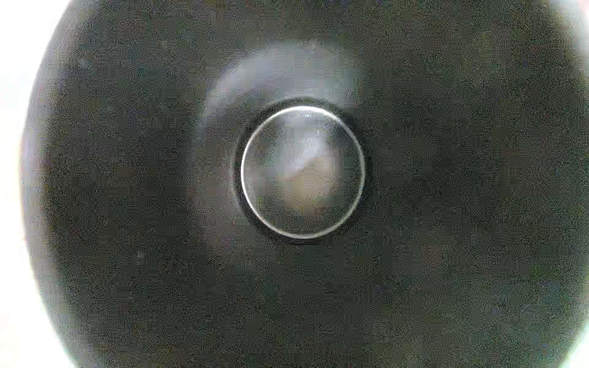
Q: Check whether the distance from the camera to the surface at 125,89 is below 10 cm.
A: yes
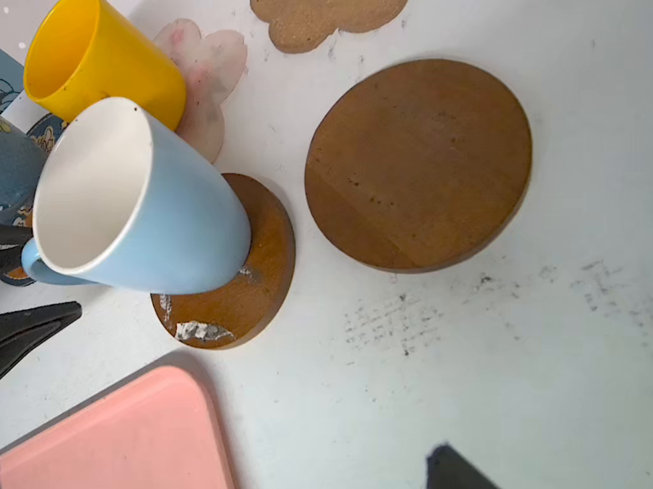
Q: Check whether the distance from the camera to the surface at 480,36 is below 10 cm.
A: no
